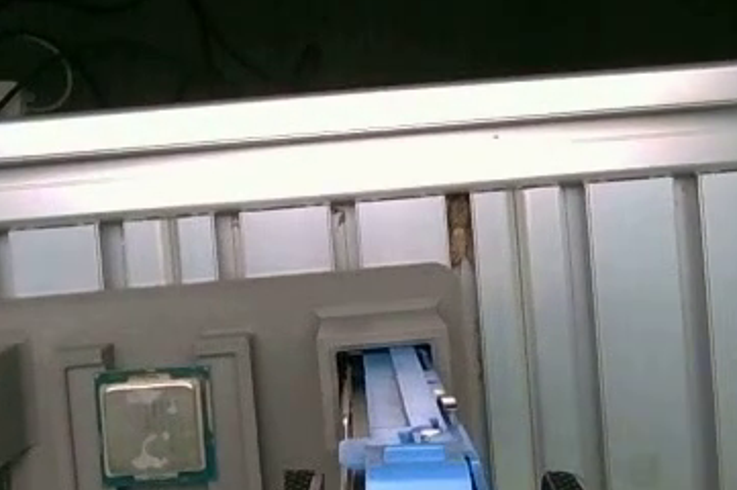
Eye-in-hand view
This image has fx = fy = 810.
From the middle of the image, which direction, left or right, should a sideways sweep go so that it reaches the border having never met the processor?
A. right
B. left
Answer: A. right
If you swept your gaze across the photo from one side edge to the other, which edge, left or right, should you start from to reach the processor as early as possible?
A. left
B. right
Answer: A. left
